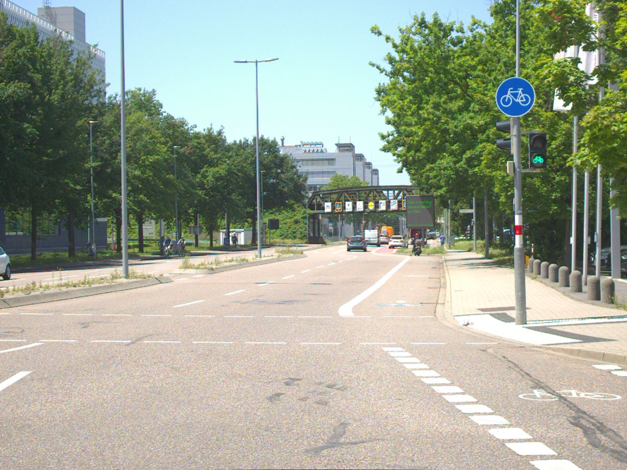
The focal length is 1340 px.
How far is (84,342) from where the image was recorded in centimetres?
1775

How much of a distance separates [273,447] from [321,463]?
0.68 metres

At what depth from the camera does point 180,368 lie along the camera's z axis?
14.6 m

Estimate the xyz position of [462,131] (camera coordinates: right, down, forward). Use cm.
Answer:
(635, -440, 5709)

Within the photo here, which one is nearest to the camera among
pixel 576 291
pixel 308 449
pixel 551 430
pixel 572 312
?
pixel 308 449

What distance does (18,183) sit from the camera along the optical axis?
7736cm

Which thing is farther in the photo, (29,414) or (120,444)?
(29,414)

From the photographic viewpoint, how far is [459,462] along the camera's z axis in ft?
28.3

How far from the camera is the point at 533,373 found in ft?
46.0

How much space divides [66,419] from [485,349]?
23.7 ft

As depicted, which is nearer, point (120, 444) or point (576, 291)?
point (120, 444)

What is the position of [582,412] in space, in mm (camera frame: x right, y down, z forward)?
(2200, 1437, 10962)

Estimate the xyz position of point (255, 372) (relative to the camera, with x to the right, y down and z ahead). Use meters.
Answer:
(-0.61, 1.44, 14.14)

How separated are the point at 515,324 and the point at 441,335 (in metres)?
2.22

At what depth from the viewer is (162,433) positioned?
9801 mm

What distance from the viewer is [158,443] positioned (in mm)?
9499

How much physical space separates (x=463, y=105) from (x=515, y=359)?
37.4 metres

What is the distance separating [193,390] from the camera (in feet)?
40.9

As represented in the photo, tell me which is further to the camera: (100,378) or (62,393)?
(100,378)

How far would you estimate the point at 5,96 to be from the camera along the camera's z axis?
74.7m

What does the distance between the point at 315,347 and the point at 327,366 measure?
2478mm

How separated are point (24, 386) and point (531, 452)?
5682 mm

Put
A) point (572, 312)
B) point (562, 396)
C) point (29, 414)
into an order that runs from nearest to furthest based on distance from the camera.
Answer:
1. point (29, 414)
2. point (562, 396)
3. point (572, 312)
